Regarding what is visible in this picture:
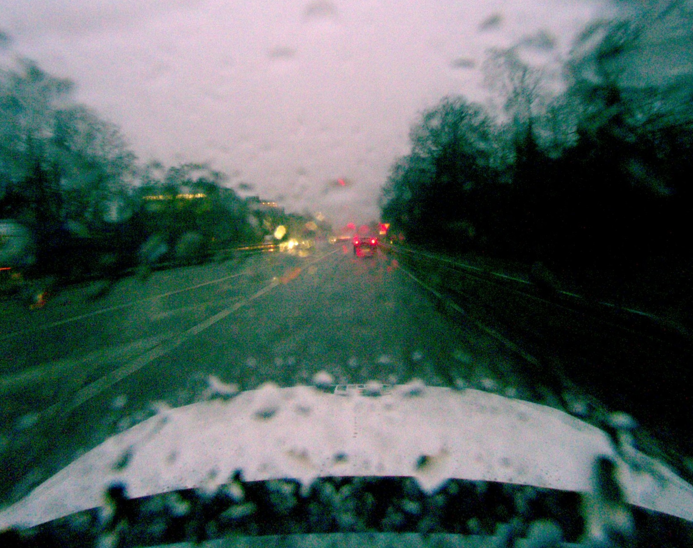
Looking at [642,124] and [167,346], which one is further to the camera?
[642,124]

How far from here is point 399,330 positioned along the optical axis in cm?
649

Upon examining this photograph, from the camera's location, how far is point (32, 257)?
28.0 m

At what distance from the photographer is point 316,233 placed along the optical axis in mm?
72738

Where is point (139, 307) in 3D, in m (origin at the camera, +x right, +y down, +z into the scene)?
(-5.19, 0.81, 10.32)

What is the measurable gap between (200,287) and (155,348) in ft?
26.8

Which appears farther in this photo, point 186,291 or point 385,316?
point 186,291

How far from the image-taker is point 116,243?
119 ft

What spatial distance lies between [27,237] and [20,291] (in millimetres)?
14104

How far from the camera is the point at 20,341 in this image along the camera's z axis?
691 centimetres

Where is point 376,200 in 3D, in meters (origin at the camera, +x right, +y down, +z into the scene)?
(3.71, -8.78, 47.35)

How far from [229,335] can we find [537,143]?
45.0 m

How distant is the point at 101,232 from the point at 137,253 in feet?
16.8

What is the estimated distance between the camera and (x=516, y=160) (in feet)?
139

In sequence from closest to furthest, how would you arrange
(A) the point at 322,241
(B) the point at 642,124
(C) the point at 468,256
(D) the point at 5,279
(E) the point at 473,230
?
(D) the point at 5,279, (B) the point at 642,124, (C) the point at 468,256, (E) the point at 473,230, (A) the point at 322,241

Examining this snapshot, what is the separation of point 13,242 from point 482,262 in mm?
29461

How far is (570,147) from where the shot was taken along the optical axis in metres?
19.5

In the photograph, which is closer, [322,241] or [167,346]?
[167,346]

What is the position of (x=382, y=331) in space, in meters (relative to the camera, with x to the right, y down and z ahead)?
(0.63, 0.93, 6.82)

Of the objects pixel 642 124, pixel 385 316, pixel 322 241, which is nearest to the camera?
pixel 385 316

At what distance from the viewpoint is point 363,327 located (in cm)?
693

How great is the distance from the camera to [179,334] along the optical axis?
6.60 m

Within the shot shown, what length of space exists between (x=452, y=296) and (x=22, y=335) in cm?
875
